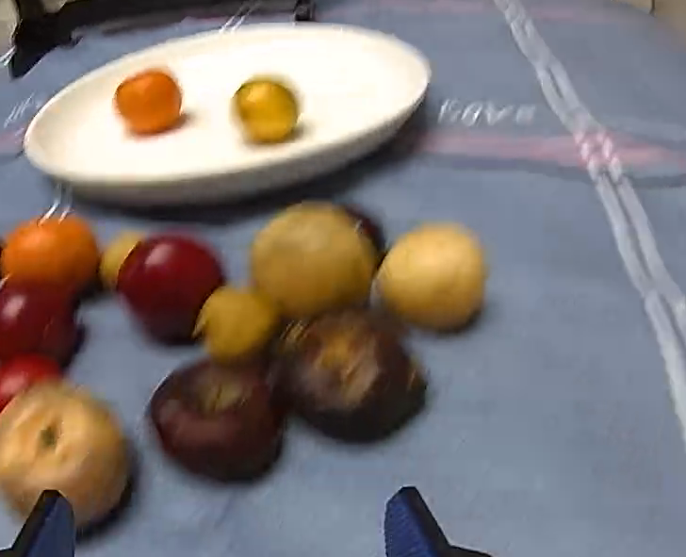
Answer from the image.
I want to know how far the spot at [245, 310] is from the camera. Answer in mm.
194 millimetres

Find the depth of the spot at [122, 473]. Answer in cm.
15 centimetres

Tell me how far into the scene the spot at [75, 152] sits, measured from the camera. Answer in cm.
34 centimetres

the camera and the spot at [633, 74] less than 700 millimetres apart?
Yes

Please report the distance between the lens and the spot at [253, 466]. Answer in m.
0.16 metres

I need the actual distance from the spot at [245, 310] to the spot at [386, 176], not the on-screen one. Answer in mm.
138 millimetres

